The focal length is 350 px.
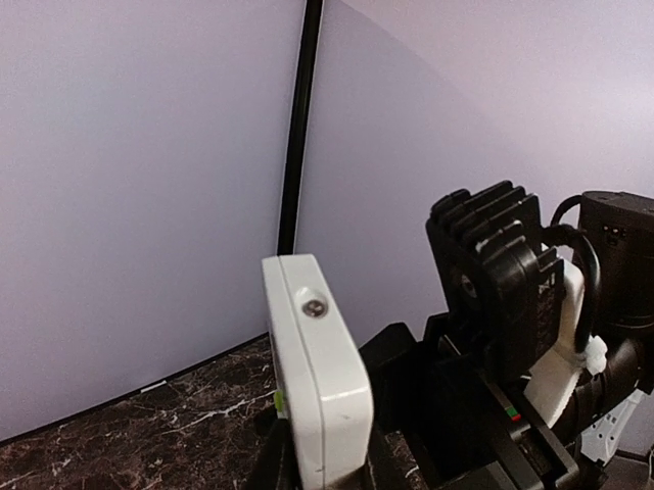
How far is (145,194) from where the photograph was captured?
563mm

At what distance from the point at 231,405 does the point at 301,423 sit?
2.091 ft

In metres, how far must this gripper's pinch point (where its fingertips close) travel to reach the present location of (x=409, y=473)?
0.53

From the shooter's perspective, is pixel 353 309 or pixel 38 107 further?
pixel 353 309

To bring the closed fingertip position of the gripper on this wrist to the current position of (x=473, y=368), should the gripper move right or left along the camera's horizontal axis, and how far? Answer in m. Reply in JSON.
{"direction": "right", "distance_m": 0.064}

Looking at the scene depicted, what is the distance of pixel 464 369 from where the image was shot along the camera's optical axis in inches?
5.36

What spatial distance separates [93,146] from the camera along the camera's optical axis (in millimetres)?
460

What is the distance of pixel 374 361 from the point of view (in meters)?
0.17

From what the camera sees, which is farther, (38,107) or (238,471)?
(238,471)

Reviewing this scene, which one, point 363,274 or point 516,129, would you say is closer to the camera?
point 516,129

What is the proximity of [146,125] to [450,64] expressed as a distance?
1.916 feet

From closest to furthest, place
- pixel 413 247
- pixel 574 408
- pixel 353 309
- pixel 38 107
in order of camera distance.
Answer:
pixel 574 408
pixel 38 107
pixel 413 247
pixel 353 309

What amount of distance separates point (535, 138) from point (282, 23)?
1.980 feet

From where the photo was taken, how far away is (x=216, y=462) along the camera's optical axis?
0.47 m

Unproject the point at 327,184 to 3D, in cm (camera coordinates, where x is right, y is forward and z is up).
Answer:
(2.1, 82.5, 14.8)

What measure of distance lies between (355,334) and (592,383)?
73.7cm

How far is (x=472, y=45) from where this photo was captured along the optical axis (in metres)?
0.57

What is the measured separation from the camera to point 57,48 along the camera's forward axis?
1.174ft

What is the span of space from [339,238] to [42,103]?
67.1 centimetres

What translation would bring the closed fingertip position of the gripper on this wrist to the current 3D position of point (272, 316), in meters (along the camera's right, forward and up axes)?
(-0.013, -0.012, 0.038)

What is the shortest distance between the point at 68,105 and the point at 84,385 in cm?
48.8

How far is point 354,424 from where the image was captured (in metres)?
0.06

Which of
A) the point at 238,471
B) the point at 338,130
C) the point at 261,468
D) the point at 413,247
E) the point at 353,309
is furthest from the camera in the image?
the point at 353,309

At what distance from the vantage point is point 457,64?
0.59m

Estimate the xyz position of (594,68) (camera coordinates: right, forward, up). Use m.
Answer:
(0.498, 0.438, 0.321)

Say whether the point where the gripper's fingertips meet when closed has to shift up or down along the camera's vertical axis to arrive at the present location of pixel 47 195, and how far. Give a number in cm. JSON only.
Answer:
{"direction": "up", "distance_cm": 13.1}

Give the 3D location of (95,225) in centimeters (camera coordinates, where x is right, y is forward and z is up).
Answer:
(-36.7, 49.7, 3.5)
